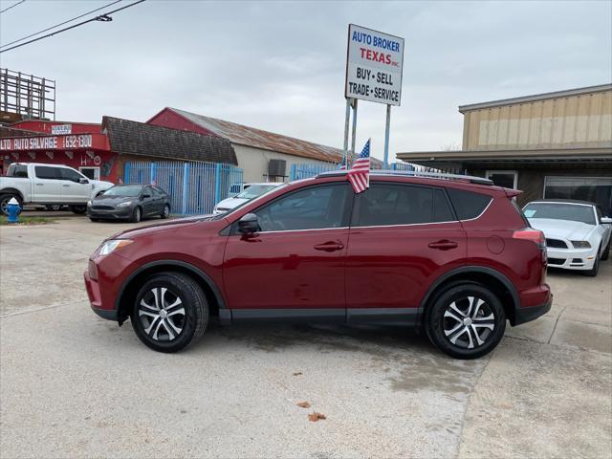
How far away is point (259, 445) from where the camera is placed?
2.94m

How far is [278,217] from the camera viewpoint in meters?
4.42

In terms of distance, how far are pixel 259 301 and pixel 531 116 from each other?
14.1 m

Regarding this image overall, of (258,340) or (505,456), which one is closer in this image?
(505,456)

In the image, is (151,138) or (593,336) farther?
(151,138)

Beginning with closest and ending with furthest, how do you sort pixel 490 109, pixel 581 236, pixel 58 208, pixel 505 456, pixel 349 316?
pixel 505 456 < pixel 349 316 < pixel 581 236 < pixel 490 109 < pixel 58 208

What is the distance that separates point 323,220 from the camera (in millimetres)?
4430

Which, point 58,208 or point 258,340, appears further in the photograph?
point 58,208

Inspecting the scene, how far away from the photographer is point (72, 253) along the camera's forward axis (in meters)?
9.53

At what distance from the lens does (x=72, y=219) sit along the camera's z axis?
17172 mm

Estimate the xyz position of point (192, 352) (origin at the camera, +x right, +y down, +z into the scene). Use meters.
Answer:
(-1.06, 1.15, 4.43)

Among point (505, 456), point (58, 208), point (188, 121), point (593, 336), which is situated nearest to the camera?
point (505, 456)

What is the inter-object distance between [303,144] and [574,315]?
3611cm

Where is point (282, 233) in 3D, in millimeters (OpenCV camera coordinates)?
(-215, 39, 4348)

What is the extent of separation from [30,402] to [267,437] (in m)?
1.75

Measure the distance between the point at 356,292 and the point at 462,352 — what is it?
118 centimetres

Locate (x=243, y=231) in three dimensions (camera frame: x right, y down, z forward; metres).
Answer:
(-0.57, 0.02, 4.29)

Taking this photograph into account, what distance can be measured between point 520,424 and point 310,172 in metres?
14.3

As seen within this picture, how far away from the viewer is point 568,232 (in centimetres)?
908

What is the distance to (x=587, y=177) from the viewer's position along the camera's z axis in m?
13.9

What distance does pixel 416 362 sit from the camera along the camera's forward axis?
439 cm

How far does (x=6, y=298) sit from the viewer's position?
236 inches

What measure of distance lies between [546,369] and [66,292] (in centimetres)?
594
